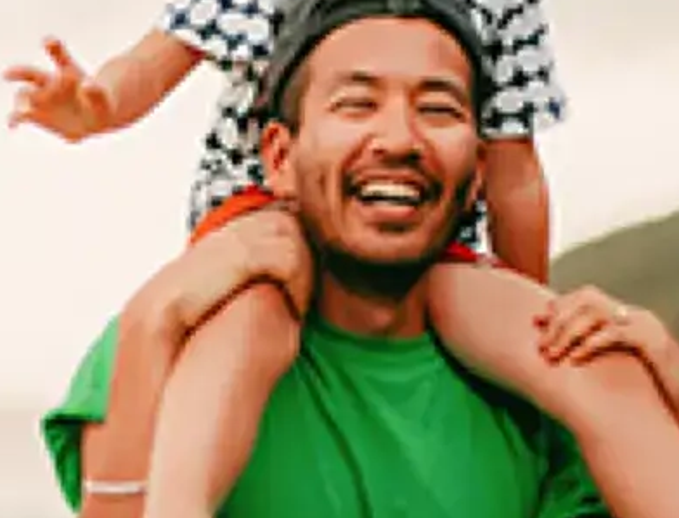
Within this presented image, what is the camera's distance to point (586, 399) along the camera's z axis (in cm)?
143

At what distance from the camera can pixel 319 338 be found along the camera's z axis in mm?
1518

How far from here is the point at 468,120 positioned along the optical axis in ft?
4.90

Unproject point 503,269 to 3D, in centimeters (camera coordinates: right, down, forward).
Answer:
(13, 1, 156)

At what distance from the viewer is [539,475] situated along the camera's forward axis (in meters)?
1.53

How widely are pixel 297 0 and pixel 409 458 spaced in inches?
14.2

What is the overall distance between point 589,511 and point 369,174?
11.7 inches

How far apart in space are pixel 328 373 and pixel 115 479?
0.60ft

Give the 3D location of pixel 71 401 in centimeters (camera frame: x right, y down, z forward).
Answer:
(-19, 10, 148)

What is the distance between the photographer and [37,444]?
400 inches

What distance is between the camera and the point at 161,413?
140 cm

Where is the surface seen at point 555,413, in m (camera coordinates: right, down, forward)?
(0.15, 0.11, 1.45)

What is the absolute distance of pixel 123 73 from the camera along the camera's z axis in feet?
5.25

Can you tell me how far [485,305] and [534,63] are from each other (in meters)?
0.33

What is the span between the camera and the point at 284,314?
57.4 inches

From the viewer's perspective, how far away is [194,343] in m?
1.43

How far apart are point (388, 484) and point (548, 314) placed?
0.55 ft

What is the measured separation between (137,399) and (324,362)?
0.15 meters
